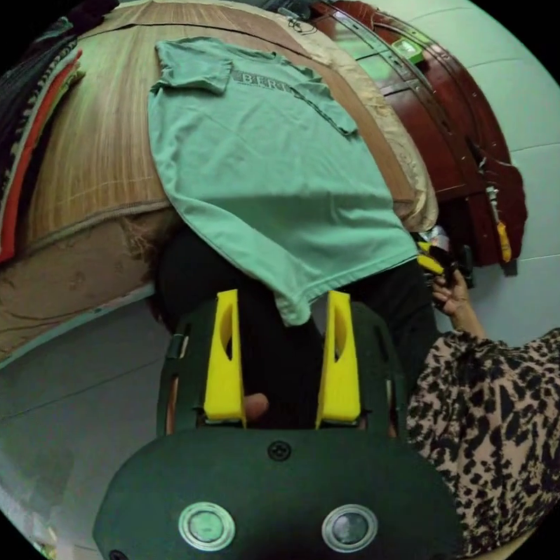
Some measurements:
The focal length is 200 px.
The 3D distance between the spot at (414, 296) and the spot at (337, 152) comes to 384 millimeters.
Depth comparison of the spot at (432, 198) and the spot at (302, 126): the farther is the spot at (432, 198).
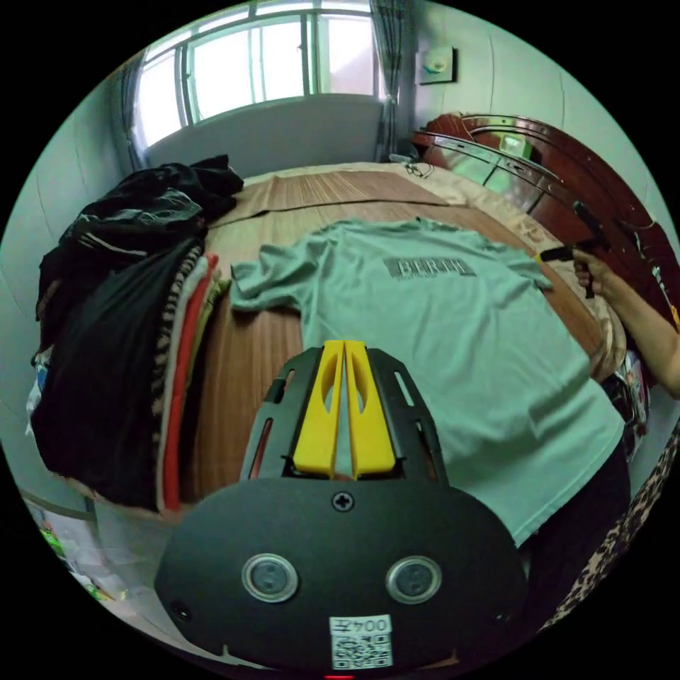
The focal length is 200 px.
The 3D distance between the spot at (239, 384) and the spot at (396, 273) comes to 340 millimeters.
Depth comparison of the spot at (495, 386) and the spot at (396, 273): the farther is the spot at (396, 273).
